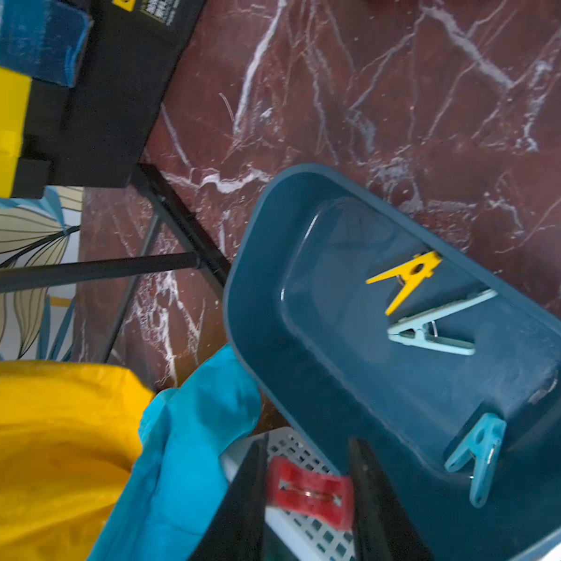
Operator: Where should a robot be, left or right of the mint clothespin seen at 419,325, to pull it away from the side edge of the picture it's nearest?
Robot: left
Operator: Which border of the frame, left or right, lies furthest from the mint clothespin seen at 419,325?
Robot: left
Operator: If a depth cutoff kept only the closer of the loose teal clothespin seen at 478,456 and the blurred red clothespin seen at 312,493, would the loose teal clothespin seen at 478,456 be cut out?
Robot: yes
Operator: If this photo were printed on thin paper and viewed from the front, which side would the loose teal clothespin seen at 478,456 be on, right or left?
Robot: right
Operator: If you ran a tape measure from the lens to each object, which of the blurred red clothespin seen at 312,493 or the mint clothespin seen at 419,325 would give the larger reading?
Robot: the mint clothespin
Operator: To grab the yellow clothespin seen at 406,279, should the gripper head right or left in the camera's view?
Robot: right
